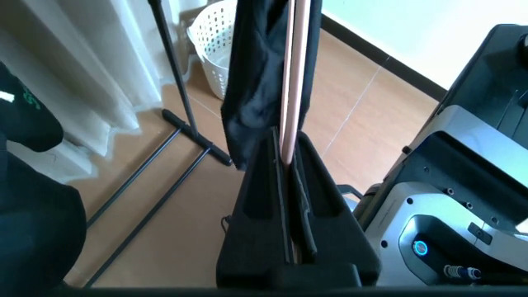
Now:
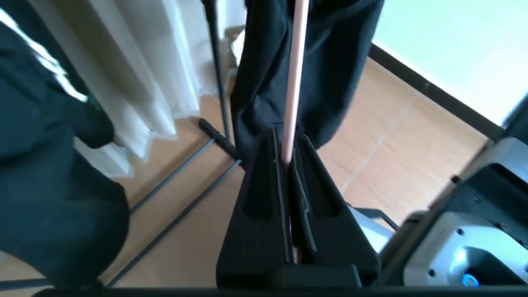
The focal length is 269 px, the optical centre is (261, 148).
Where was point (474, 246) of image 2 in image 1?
[423, 213]
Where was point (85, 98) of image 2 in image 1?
[17, 97]
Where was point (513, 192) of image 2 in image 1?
[457, 158]
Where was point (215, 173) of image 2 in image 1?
[185, 164]
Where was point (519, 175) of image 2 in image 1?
[461, 140]
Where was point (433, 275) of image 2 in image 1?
[385, 246]
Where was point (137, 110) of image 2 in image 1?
[92, 106]
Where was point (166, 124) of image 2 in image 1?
[127, 119]
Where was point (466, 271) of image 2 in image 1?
[416, 238]
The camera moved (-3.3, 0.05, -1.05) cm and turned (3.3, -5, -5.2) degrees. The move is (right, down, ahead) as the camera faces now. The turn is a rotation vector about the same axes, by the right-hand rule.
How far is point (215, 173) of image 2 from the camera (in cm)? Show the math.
Same point in image 1: (185, 164)
Lens distortion: small
With the camera's turn undone = (185, 164) rotated by (-3.3, 5, 5.2) degrees = (208, 173)
Shift in x = 208 - 215 = -7 px, too small to triangulate
Estimated depth ≈ 119.9 cm
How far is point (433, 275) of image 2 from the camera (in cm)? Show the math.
Same point in image 1: (385, 246)
Lens distortion: small
With the camera's turn undone = (385, 246) rotated by (-3.3, 5, 5.2) degrees = (407, 282)
Shift in x = 407 - 433 = -26 px
Pixels from centre = 407 - 261 = 146 px
Depth = (focal length × move right - pixels from centre × move ahead) / shift = (269 × (-3.3) - 146 × (-1.05)) / (-26) = (-887.7 - (-153.3)) / (-26) = -734.4 / (-26) = 28.2 cm
